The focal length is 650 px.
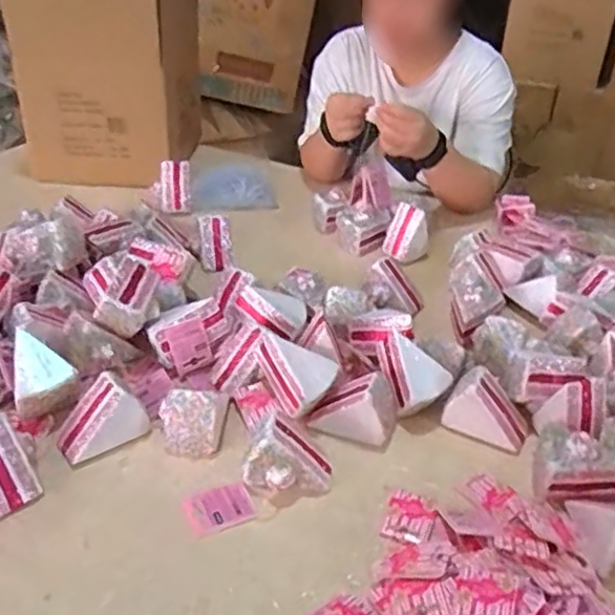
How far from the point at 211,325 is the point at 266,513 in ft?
0.843

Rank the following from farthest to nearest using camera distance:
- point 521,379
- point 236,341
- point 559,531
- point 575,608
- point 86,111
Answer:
point 86,111 → point 236,341 → point 521,379 → point 559,531 → point 575,608

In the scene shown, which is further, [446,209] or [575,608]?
[446,209]

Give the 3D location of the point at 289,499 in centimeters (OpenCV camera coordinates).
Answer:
(-1.8, 18.9, 63.9)

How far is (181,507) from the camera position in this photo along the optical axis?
0.622 metres

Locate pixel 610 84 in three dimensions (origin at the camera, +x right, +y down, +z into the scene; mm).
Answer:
(1081, -796, 2308)

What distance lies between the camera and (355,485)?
66.8 cm

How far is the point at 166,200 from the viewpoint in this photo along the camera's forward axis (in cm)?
118.8

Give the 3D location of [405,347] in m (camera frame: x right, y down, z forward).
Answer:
(0.113, 0.046, 0.742)

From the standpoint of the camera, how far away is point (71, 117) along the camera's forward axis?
1.236 m

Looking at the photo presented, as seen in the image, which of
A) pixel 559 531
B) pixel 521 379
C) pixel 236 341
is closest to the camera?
pixel 559 531

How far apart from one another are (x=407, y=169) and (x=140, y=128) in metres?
0.500

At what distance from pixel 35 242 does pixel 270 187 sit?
55.9 cm

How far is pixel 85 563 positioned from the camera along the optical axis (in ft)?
1.868

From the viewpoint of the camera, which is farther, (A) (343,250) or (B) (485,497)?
(A) (343,250)

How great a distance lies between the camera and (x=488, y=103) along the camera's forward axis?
4.131 ft

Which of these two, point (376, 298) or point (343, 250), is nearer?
point (376, 298)

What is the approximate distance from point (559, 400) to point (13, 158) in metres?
1.152

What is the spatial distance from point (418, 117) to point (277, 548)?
727mm

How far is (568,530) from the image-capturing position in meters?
0.605

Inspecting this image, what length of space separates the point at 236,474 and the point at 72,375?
0.714ft

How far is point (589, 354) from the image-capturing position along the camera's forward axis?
0.814 m

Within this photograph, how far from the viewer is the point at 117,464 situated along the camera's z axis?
670 millimetres
